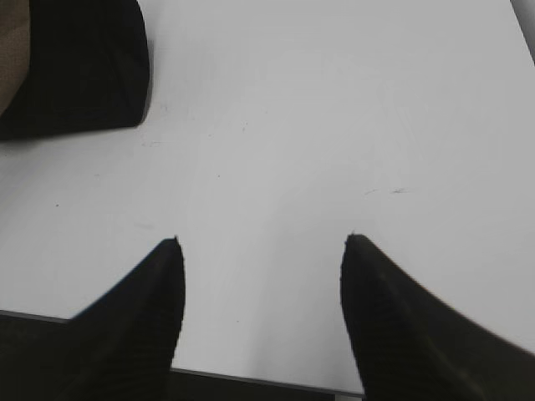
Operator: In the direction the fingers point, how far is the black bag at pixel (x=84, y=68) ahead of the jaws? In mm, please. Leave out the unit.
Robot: 298
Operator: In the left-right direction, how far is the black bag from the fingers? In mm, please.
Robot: left by 161
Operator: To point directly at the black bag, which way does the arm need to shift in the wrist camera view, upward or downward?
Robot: up
